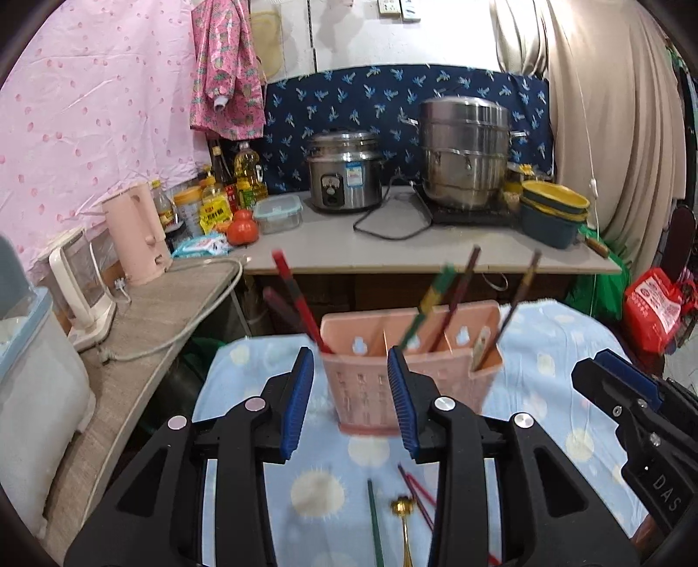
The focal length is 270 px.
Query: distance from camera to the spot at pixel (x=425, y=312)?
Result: 18.2 cm.
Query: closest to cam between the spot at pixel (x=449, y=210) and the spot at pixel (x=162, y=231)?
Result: The spot at pixel (x=162, y=231).
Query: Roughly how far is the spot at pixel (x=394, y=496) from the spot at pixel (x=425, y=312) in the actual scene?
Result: 21.4 cm.
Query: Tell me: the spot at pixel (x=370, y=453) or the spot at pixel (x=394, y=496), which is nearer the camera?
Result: The spot at pixel (x=394, y=496).
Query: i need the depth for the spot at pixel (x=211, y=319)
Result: 66.3 cm.
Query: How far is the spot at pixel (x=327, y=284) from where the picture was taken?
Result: 74.3 cm.
